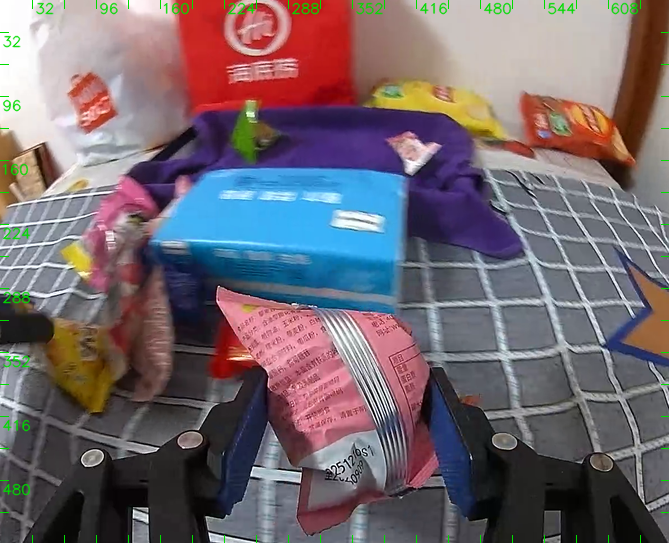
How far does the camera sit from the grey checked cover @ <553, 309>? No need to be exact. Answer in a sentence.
From the look of it, the grey checked cover @ <553, 309> is 20 centimetres from the camera.
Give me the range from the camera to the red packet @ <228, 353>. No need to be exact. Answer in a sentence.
The range from the camera to the red packet @ <228, 353> is 18 centimetres.
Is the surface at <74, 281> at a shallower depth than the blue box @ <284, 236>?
No
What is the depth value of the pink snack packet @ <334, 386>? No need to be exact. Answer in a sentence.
The image puts the pink snack packet @ <334, 386> at a depth of 10 centimetres.
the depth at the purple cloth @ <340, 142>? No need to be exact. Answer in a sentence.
Measured from the camera, the purple cloth @ <340, 142> is 39 centimetres away.
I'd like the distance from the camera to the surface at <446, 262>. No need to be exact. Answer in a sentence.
Along the camera's viewing axis, the surface at <446, 262> is 24 centimetres out.
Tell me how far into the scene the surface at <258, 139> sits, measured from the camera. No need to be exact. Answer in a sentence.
From the lens, the surface at <258, 139> is about 37 centimetres away.
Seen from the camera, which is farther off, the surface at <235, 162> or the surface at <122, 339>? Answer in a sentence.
Checking the surface at <235, 162> against the surface at <122, 339>, the farther from the camera turns out to be the surface at <235, 162>.
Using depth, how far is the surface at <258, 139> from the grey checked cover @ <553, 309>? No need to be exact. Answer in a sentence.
The distance from the surface at <258, 139> to the grey checked cover @ <553, 309> is 34 centimetres.
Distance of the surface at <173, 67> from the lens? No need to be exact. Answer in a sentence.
In this image, the depth of the surface at <173, 67> is roughly 42 centimetres.
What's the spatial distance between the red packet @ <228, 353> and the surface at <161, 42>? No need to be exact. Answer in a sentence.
The direct distance between the red packet @ <228, 353> and the surface at <161, 42> works out to 51 centimetres.
